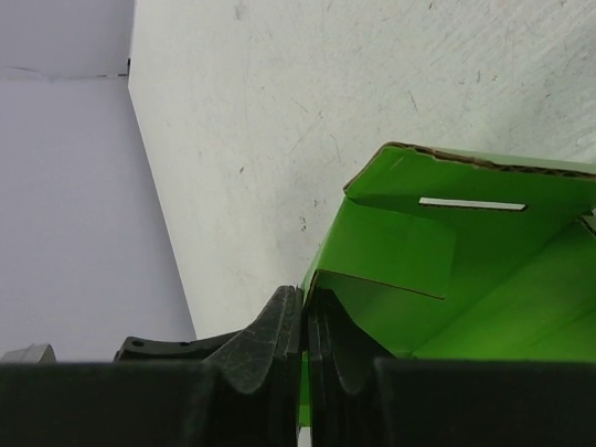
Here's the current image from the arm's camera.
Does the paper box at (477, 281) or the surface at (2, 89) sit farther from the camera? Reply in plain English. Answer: In this photo, of the paper box at (477, 281) and the surface at (2, 89), the more distant one is the surface at (2, 89).
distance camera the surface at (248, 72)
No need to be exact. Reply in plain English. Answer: The range from the camera to the surface at (248, 72) is 34 cm.
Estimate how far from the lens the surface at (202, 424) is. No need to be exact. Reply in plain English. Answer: Seen from the camera, the surface at (202, 424) lies at a depth of 3 cm.
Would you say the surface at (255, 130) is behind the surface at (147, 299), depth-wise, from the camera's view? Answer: Nope.
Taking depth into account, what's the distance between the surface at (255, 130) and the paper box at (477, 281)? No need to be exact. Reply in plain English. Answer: Going straight from the surface at (255, 130) to the paper box at (477, 281) covers 23 cm.
